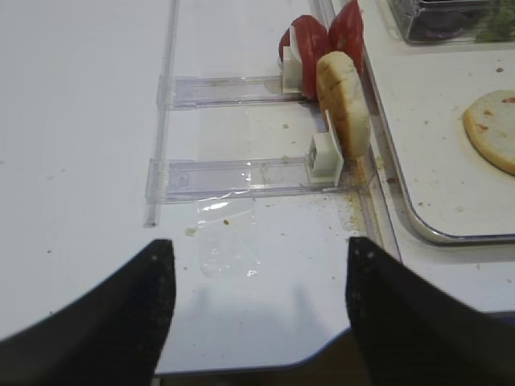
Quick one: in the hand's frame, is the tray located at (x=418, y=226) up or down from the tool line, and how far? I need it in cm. down: 7.2
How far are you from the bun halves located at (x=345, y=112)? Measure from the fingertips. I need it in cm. 17.4
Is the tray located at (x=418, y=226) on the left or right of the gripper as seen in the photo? right
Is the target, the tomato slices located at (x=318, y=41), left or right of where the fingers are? right
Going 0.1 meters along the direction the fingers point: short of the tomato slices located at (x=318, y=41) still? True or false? true
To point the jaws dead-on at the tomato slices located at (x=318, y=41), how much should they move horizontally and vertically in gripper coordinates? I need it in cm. right: 5.3, then up: 5.2
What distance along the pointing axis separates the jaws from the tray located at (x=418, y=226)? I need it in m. 0.154
